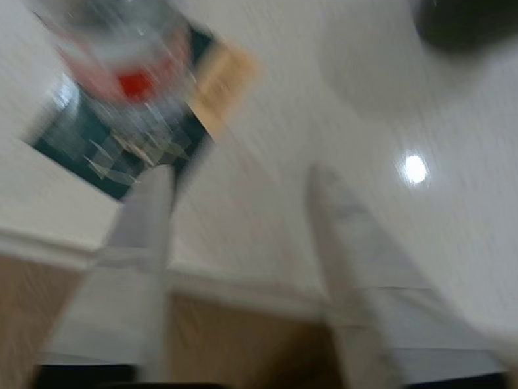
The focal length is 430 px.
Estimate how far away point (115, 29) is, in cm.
15.7
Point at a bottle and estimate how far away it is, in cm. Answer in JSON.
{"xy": [110, 18], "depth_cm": 15.1}
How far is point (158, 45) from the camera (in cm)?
17.7
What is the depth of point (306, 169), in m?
0.27
